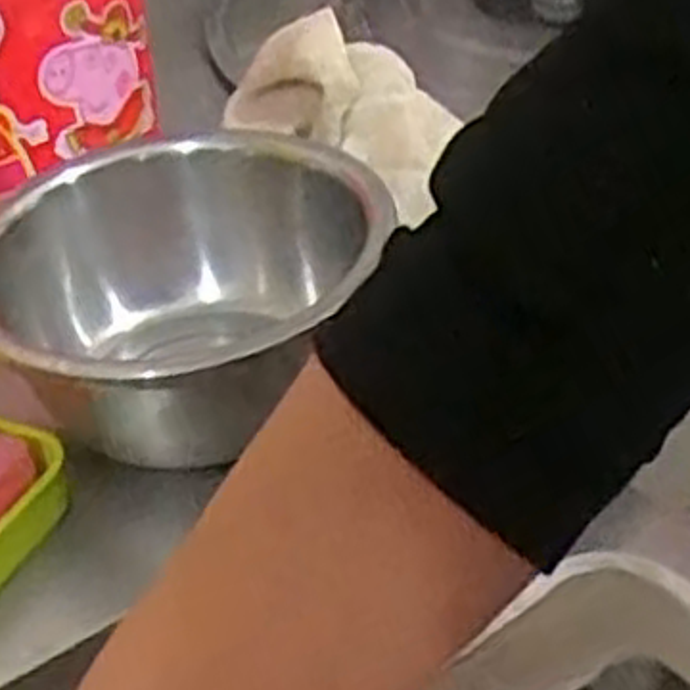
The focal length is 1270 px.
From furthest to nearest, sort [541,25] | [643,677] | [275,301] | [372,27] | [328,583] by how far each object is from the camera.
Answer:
1. [372,27]
2. [541,25]
3. [275,301]
4. [643,677]
5. [328,583]

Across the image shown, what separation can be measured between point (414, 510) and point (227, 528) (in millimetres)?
53

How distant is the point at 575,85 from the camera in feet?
1.165

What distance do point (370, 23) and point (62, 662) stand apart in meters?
0.630

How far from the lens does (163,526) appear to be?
1.788 ft

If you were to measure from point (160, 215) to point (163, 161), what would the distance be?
2.7cm

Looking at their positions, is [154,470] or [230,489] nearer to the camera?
[230,489]

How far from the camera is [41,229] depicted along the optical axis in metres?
0.621

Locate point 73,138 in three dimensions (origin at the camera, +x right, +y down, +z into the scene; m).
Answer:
(-0.155, -0.118, 0.723)

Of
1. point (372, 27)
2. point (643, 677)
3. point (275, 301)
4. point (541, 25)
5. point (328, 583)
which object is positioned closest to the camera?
point (328, 583)

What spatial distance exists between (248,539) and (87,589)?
19.2cm

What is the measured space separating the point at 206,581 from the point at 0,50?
0.416m

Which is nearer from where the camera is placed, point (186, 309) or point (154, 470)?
point (154, 470)

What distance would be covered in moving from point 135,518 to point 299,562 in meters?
0.221

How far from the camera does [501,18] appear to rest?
2.952 feet

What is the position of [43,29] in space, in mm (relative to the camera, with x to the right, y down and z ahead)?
(-160, -167, 673)

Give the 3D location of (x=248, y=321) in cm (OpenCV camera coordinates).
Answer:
(-4.9, -1.2, 64.3)

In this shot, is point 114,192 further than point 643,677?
Yes

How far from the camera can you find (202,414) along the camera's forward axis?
1.701 feet

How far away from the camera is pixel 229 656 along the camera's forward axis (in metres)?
0.342

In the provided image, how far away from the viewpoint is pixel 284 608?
34.4cm

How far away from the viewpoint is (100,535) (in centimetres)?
53.8

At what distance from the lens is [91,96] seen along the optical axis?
717mm
